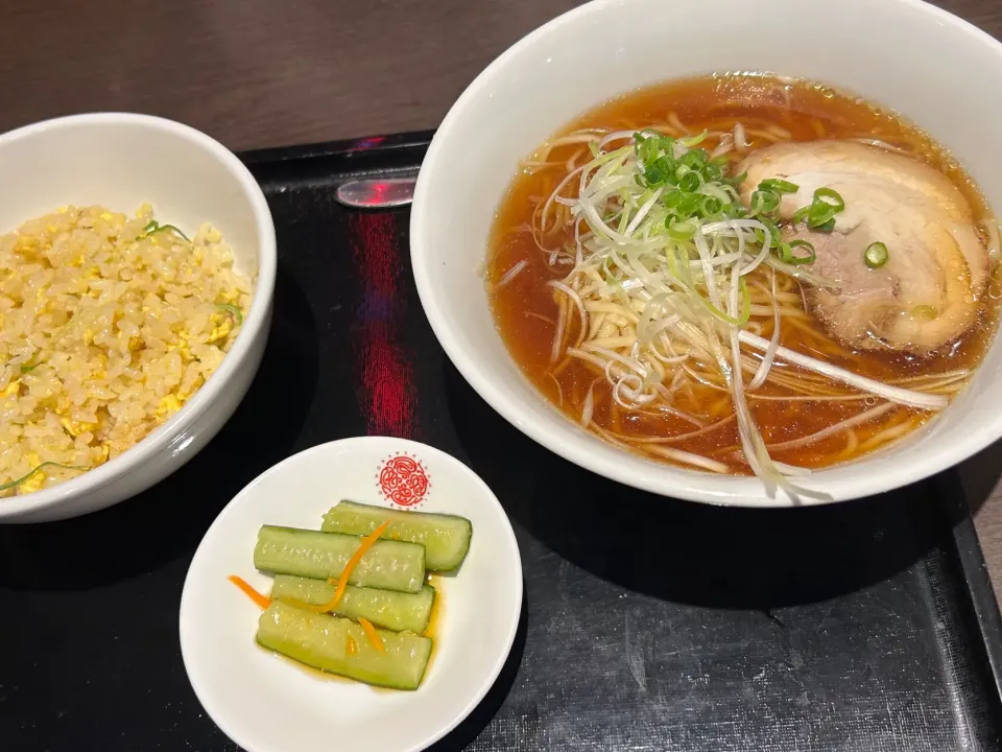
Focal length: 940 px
The camera sees the shredded carrot strip at (349, 569) at a depth of two hundred eighty-three millimetres.
Measured point to point, the sliced chashu pork at (892, 220) and the ramen noodle soup at (745, 276) are fifty-one millimetres apart.
By my estimate, the ramen noodle soup is three hundred five millimetres from the camera.
